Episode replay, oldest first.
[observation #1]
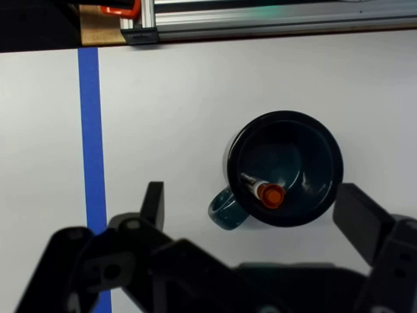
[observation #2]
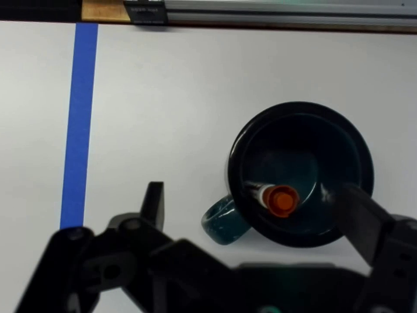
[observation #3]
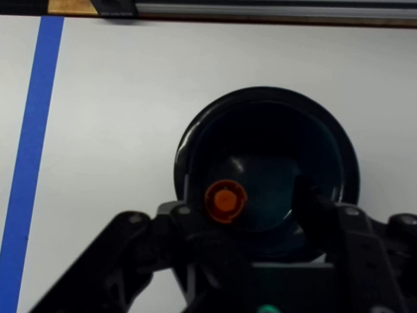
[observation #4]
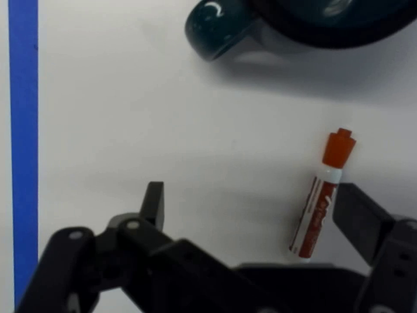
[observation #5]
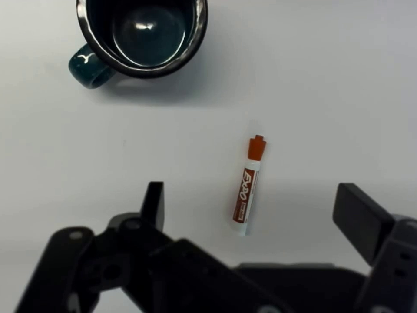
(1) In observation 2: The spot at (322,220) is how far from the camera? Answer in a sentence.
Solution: The spot at (322,220) appears at a camera distance of 25.5 cm.
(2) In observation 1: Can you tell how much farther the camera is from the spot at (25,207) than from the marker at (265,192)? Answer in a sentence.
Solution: The offset in depth of the spot at (25,207) relative to the marker at (265,192) is 11.8 cm.
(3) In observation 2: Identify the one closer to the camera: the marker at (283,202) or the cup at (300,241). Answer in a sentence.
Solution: Between the marker at (283,202) and the cup at (300,241), the one that comes first in depth is the marker.
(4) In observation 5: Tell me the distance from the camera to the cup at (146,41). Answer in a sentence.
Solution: Relative to the camera, the cup at (146,41) sits at a depth of 32.9 cm.
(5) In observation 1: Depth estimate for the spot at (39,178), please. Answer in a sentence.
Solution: In camera coordinates, the spot at (39,178) has a depth of 36.7 cm.
